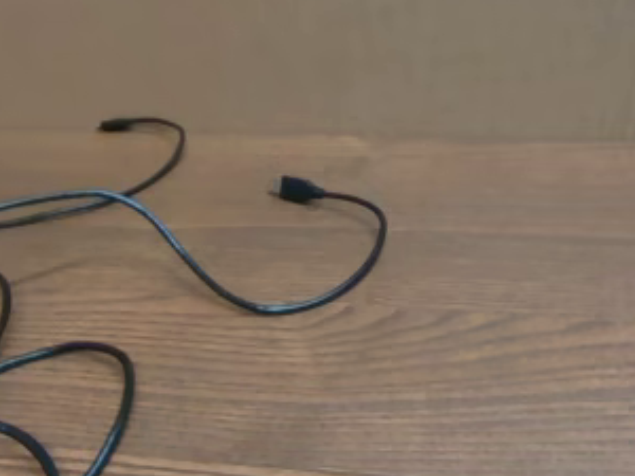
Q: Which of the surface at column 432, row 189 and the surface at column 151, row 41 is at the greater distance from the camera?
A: the surface at column 151, row 41
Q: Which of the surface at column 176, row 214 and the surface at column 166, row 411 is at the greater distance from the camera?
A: the surface at column 176, row 214
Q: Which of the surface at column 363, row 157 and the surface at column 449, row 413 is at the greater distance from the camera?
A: the surface at column 363, row 157
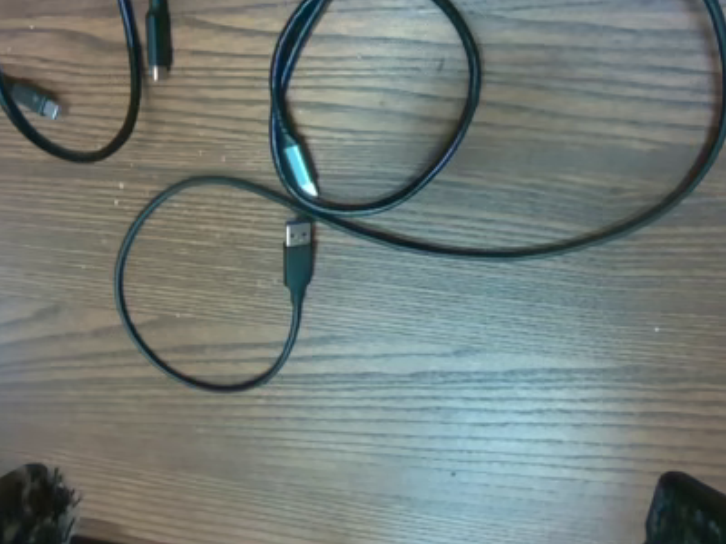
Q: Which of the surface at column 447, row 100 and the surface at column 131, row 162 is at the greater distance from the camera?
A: the surface at column 131, row 162
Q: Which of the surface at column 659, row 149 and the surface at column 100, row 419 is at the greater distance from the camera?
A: the surface at column 100, row 419
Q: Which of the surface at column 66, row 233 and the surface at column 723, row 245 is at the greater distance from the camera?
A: the surface at column 66, row 233
